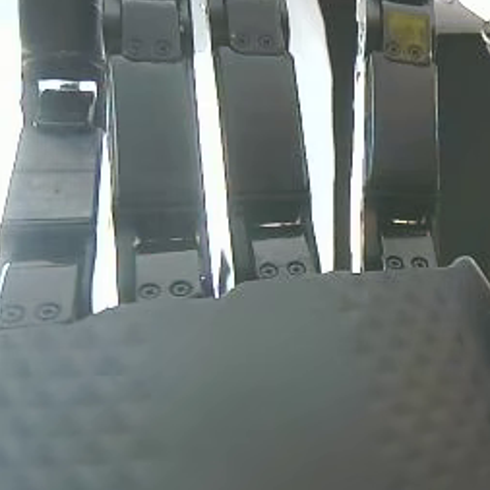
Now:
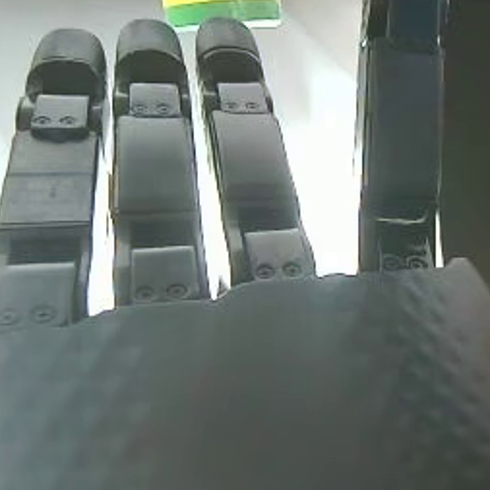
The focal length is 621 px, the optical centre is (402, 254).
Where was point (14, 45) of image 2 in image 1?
out of view
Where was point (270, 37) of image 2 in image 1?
out of view
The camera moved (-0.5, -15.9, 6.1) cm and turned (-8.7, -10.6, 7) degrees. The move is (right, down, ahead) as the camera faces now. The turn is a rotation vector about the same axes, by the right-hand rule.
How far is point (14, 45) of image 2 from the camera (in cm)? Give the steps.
In image 1: out of view, so can't triangulate
Estimated depth ≈ 34.0 cm
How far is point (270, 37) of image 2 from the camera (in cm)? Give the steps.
In image 1: out of view, so can't triangulate
Estimated depth ≈ 44.1 cm
